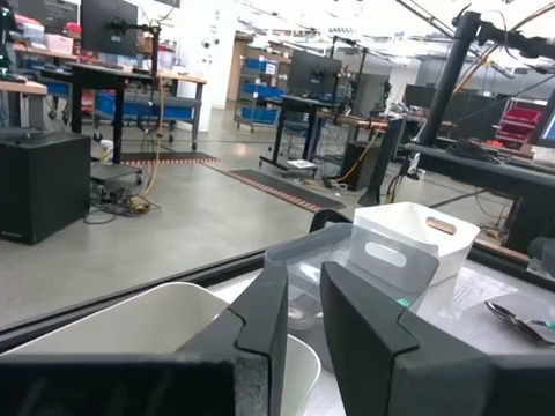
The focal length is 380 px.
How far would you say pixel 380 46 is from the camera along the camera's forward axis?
213.89 inches

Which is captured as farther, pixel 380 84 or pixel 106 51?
pixel 380 84

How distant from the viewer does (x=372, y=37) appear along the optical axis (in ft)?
17.82

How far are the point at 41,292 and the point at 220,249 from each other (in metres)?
1.08

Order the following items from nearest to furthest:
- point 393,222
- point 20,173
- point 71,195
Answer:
point 393,222
point 20,173
point 71,195

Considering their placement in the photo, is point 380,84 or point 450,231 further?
point 380,84

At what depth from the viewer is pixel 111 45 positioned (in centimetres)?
284.2

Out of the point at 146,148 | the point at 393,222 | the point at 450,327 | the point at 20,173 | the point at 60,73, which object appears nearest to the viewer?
the point at 450,327

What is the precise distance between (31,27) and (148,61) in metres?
2.47

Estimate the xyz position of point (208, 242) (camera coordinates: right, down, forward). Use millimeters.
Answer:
(-474, 235, 2570)

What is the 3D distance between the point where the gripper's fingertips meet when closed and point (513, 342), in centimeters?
46.8

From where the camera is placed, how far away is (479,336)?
450mm

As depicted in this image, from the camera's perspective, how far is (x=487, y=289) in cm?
59.3

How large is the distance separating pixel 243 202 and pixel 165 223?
91.6cm

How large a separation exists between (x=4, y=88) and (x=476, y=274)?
253.4 cm

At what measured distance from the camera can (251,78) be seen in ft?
19.68

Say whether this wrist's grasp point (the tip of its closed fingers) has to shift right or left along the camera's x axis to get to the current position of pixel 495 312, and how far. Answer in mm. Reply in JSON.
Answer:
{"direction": "right", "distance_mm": 295}

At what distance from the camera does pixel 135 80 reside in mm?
3051

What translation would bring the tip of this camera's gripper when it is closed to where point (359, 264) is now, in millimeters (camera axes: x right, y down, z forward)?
(105, 58, 416)

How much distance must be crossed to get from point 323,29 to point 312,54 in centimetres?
155.3

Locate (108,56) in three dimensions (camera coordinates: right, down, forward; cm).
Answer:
(-138.7, -124.4, 303.5)

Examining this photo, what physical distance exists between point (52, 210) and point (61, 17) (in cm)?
375.7

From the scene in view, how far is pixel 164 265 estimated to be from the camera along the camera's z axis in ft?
7.12

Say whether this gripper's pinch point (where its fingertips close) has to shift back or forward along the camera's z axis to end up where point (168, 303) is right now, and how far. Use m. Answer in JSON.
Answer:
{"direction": "forward", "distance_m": 0.179}

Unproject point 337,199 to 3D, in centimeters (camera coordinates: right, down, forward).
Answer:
(65.4, -9.4, 415.0)

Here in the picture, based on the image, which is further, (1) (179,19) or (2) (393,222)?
(1) (179,19)

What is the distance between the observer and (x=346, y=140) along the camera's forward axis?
5.06 m
